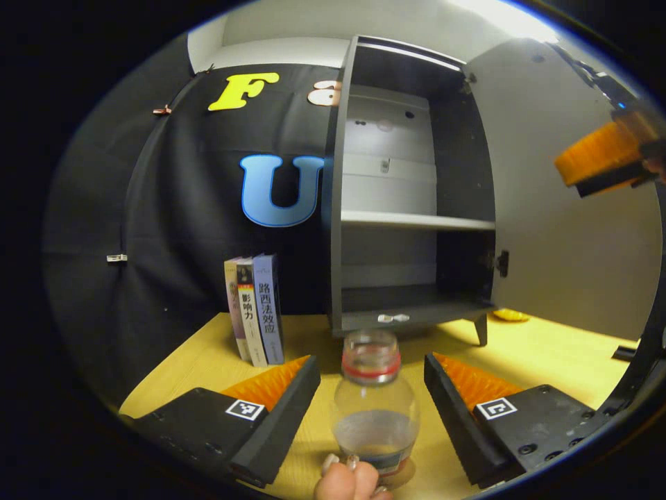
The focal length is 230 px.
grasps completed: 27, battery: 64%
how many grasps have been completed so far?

27 grasps have been completed so far.

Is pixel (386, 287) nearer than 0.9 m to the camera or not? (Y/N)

Y

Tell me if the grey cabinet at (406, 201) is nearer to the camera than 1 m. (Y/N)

Y

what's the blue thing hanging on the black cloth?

a letter u

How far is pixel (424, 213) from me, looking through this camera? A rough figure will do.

0.65 m

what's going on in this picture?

a gripper with orange fingers is held around a clear bottle on a wooden table, with an open, empty cabinet, some books and colourful letters on a black cloth behind it.

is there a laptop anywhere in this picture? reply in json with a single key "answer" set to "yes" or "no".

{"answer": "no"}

